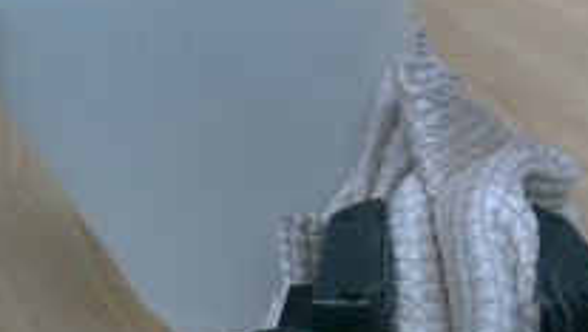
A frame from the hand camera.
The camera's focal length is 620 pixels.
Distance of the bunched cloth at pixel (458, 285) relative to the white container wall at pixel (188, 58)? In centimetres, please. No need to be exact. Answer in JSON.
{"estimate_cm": 5}
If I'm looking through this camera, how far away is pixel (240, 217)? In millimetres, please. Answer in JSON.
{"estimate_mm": 108}
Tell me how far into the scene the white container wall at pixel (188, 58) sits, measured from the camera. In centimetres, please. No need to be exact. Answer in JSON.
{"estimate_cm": 10}
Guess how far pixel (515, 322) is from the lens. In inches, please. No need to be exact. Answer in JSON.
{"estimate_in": 3}
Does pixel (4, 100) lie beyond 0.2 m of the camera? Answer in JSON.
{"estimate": false}
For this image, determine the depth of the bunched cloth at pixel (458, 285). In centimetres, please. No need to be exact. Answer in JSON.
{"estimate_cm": 8}
